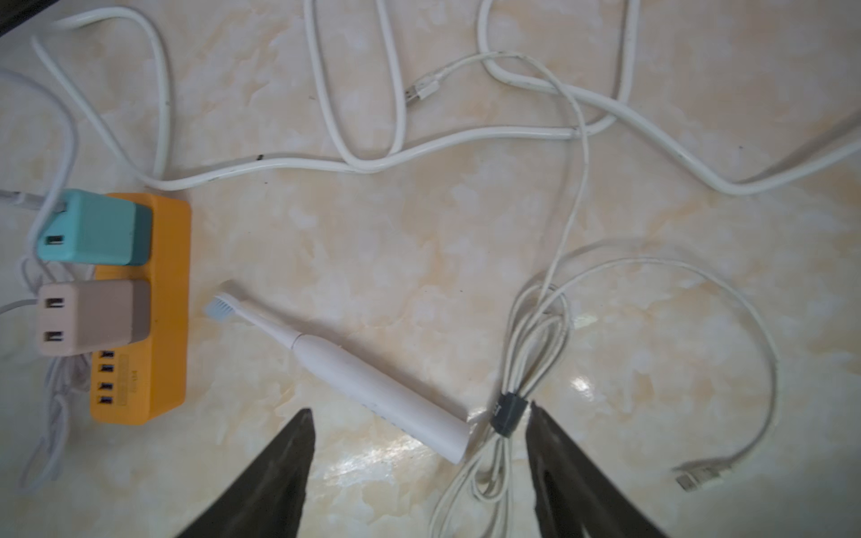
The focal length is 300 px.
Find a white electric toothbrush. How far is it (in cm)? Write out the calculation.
Pixel: (419, 417)
Edges: (215, 296), (466, 446)
Size in pixels = sqrt((466 - 215)^2 + (446 - 296)^2) = 292 px
Real size ≈ 20.6 cm
Depth = focal length * real size / size in pixels = 300 * 20.6 / 292 = 21.2 cm
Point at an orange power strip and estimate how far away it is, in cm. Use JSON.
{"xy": [139, 372], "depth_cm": 21.3}
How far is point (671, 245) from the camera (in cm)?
20.5
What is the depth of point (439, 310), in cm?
22.1
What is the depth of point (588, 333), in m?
0.210
